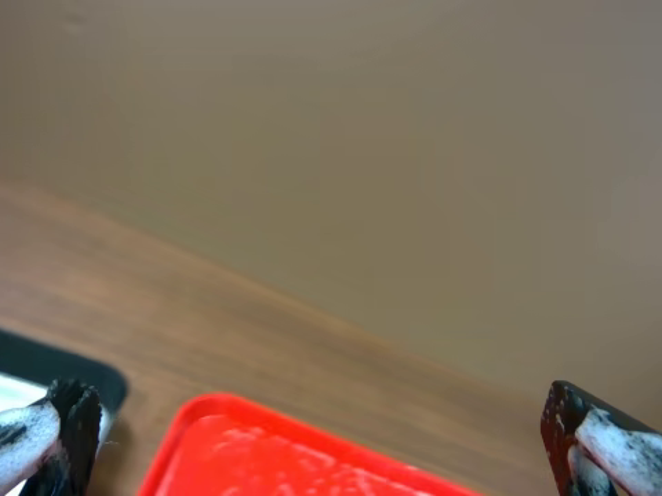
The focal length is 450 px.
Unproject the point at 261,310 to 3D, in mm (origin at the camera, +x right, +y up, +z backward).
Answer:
(-93, -83, -593)

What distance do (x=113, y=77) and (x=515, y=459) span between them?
0.687m

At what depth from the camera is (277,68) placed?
1.771 feet

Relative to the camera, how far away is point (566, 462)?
0.085 meters

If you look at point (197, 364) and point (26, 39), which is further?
point (26, 39)

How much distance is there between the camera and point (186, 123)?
0.565 m

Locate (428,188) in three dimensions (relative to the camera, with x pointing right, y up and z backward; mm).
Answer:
(129, 80, -600)

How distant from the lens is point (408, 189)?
60.1 centimetres

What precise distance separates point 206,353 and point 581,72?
0.548 meters

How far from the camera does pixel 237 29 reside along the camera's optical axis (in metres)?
0.523

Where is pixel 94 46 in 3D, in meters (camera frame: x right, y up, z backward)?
(-0.285, 0.243, -0.528)

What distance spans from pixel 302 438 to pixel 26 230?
0.399 meters

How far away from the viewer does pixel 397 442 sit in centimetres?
48.5

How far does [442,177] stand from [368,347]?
25.7 cm

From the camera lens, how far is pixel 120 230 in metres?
0.609

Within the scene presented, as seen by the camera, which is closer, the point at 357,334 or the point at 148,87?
the point at 148,87

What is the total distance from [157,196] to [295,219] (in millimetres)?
190

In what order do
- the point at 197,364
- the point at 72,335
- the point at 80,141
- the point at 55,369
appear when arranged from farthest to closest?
the point at 80,141 > the point at 197,364 > the point at 72,335 > the point at 55,369

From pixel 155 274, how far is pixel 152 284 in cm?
2.4

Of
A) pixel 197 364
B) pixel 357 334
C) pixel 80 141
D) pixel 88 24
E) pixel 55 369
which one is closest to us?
pixel 55 369

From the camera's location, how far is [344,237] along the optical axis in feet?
2.061

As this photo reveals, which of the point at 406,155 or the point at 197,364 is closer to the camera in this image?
the point at 197,364

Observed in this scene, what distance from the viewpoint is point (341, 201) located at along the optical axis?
0.608m
